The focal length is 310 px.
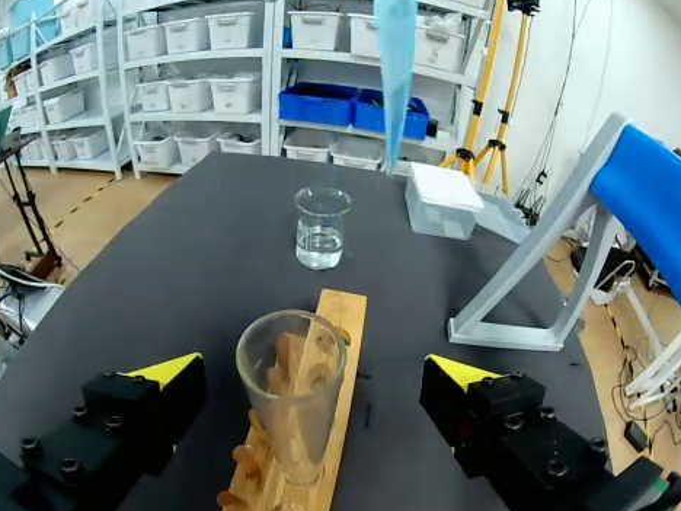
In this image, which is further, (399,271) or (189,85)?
(189,85)

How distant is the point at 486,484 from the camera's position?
0.189m

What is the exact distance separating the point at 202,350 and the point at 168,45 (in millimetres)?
2101

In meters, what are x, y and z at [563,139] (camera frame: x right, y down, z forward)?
(1.823, -0.913, 1.859)

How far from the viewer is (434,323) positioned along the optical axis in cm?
32.8

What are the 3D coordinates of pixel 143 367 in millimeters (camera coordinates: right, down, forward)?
(-187, 110, 237)

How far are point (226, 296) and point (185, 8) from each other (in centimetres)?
250.5

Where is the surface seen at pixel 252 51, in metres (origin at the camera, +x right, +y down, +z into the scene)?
(-0.478, -1.161, 1.415)

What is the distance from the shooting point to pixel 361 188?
0.558m

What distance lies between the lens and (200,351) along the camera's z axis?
26.5 centimetres

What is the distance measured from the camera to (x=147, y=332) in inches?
10.56

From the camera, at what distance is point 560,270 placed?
1779 millimetres

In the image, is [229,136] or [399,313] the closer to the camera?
[399,313]

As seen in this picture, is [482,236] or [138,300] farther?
[482,236]

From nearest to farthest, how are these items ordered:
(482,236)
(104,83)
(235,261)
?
(235,261), (482,236), (104,83)

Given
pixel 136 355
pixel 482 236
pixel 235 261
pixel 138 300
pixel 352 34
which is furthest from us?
pixel 352 34

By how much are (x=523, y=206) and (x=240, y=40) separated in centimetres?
244.5

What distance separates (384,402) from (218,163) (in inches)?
21.76

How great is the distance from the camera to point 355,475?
19.7 centimetres

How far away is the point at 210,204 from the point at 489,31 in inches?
63.08

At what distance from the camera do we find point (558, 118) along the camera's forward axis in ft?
5.821

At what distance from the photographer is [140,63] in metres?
1.436

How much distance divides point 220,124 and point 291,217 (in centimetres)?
201.3
